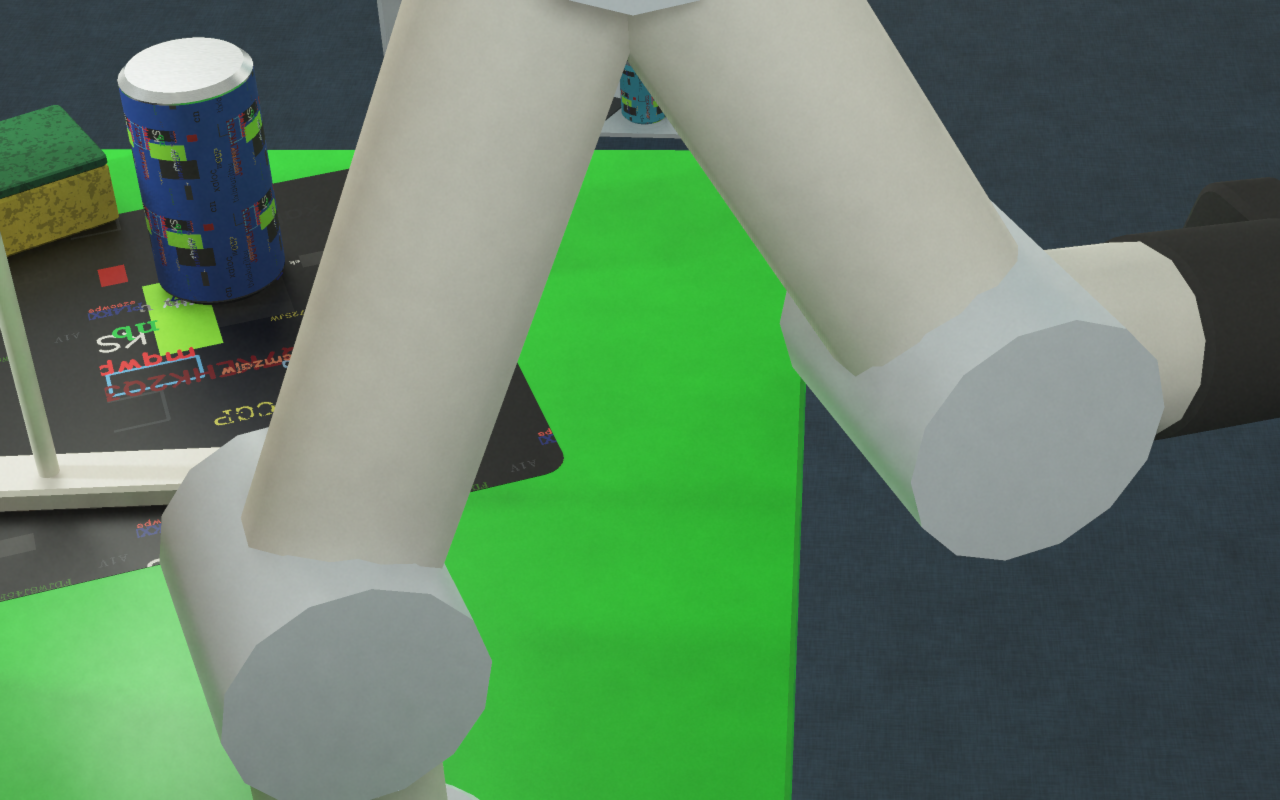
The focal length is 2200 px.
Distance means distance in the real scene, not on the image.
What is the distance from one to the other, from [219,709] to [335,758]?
4.2 cm

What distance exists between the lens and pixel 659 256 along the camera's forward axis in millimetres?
1146

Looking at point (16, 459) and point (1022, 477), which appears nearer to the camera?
point (1022, 477)

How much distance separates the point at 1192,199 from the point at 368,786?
2.320 meters

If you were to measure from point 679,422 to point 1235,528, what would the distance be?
1403 mm

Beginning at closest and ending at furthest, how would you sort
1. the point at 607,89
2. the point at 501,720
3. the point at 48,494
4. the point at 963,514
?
the point at 607,89 → the point at 963,514 → the point at 501,720 → the point at 48,494

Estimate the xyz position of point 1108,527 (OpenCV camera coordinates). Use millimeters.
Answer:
(489, 133, 2300)

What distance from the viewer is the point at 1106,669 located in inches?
83.74

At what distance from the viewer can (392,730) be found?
0.666 meters

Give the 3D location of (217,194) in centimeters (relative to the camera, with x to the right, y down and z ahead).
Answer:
(-20.8, -10.1, 108.7)

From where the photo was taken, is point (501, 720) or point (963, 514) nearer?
point (963, 514)

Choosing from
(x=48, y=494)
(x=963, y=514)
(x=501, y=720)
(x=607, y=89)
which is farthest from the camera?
(x=48, y=494)

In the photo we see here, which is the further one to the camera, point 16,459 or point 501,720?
point 16,459

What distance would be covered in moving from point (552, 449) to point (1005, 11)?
241.7cm

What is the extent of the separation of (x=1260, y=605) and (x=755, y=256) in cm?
122.0

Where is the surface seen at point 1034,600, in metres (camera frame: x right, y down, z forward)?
(0.396, 0.201, 2.213)

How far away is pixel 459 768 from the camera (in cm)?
85.2

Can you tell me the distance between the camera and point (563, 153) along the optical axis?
0.596 m

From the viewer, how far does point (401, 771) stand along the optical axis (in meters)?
0.676

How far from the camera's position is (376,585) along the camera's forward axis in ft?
2.084

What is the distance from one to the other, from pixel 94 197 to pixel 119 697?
38.0 cm

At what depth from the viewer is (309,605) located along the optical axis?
2.062 feet

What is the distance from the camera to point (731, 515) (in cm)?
97.0
